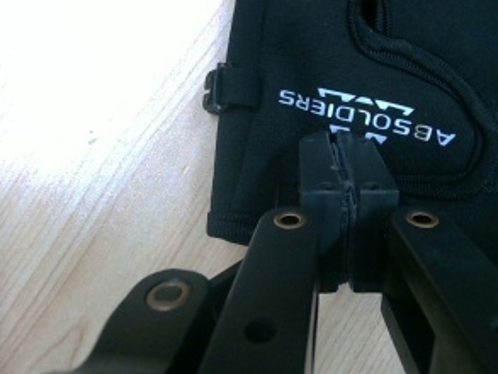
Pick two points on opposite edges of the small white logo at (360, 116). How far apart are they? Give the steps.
True span ~ 4.8 cm
Edges: (279, 98), (453, 138)
Span in the image = sqrt((453 - 279)**2 + (138 - 98)**2) = 179 px
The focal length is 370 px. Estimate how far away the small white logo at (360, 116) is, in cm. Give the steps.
Distance = focal length * true span / span in the image = 370 * 4.8 / 179 = 9.9 cm
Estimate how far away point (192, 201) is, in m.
0.118
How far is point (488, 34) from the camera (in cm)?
10.1
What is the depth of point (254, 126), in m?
0.099
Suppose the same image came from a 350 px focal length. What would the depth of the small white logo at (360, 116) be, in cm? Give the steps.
Distance = focal length * true span / span in the image = 350 * 4.8 / 179 = 9.4 cm
